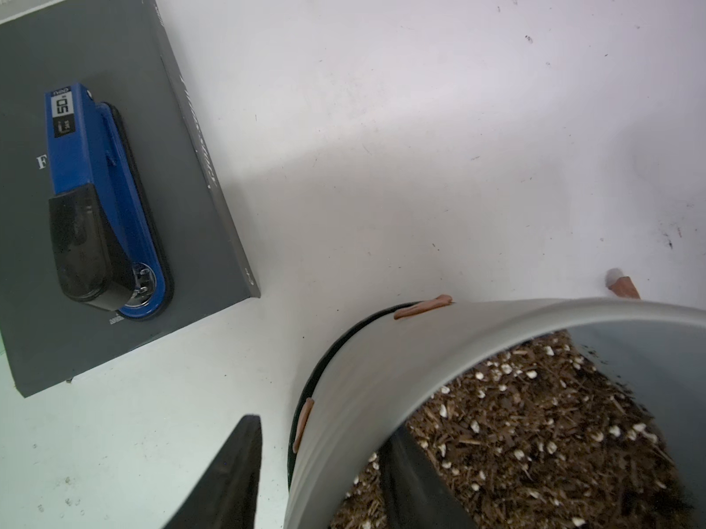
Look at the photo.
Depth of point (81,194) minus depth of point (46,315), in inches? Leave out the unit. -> -1.3
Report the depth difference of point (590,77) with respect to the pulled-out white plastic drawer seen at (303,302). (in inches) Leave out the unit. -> No pulled-out white plastic drawer in view
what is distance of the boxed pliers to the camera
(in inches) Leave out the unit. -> Not visible
